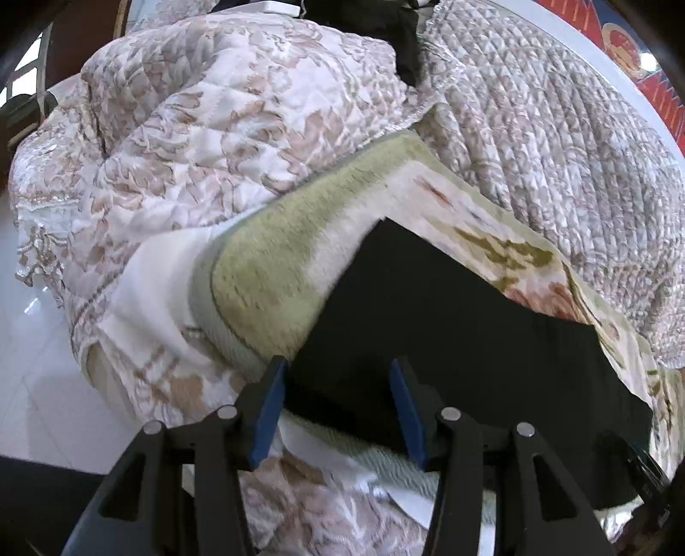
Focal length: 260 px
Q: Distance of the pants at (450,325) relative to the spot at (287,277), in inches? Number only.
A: 4.4
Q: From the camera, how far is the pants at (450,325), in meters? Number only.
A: 0.167
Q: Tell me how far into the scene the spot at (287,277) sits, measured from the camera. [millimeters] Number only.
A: 152
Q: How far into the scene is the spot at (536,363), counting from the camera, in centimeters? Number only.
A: 17.6
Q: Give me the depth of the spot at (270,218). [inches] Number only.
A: 6.7
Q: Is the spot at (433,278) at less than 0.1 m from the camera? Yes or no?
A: No.
